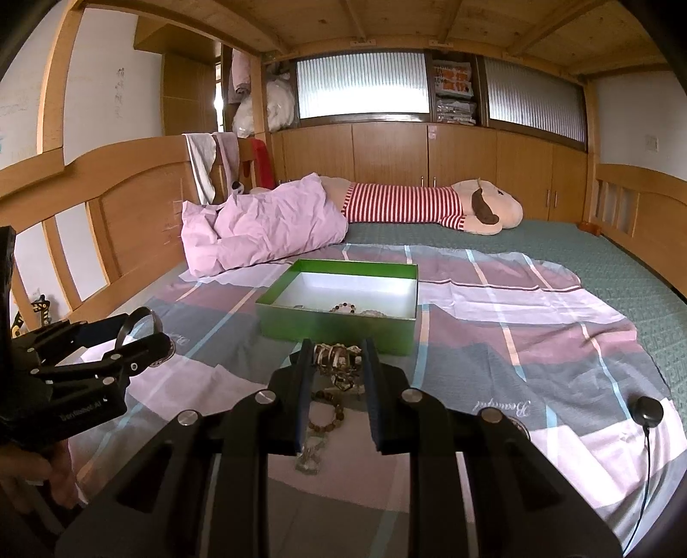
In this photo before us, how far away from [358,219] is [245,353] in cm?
82.8

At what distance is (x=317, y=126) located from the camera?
121.2 centimetres

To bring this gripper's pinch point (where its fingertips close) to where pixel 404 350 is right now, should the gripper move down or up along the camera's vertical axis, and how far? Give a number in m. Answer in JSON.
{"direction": "down", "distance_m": 0.078}

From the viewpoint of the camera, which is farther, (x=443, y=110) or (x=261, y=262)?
(x=443, y=110)

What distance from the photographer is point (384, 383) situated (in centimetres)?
8.3

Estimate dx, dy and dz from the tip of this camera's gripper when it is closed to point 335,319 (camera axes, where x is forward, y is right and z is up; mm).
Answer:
(278, -9, -26)

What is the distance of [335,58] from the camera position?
106.1 cm

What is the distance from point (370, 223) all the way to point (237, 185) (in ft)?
1.944

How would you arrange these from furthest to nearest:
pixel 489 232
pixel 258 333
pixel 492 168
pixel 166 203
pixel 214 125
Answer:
pixel 214 125 > pixel 492 168 > pixel 489 232 > pixel 166 203 > pixel 258 333

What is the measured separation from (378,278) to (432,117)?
3.580 feet

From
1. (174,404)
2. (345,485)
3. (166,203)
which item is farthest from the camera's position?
(166,203)

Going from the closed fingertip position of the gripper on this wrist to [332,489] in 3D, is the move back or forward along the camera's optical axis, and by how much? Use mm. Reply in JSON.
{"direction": "forward", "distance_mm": 88}

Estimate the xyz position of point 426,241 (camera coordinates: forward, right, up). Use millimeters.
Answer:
(885, 301, 131)

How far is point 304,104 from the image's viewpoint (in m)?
1.226

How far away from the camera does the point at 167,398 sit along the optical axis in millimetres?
324

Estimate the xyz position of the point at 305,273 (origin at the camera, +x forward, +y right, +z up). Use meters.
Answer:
(0.621, -0.080, 0.013)

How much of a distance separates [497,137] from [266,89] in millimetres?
1250

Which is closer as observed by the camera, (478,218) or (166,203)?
(166,203)

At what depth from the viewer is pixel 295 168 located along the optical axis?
1.333 m

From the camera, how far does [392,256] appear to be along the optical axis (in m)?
0.766

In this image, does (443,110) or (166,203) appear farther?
(443,110)

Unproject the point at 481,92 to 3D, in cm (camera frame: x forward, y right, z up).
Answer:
(97.9, 74.6, 97.7)

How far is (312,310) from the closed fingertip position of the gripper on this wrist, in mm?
286

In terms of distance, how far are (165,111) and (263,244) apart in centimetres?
201.1

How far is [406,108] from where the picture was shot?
1145 millimetres

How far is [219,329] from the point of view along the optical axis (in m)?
0.497

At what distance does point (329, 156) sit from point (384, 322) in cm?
114.0
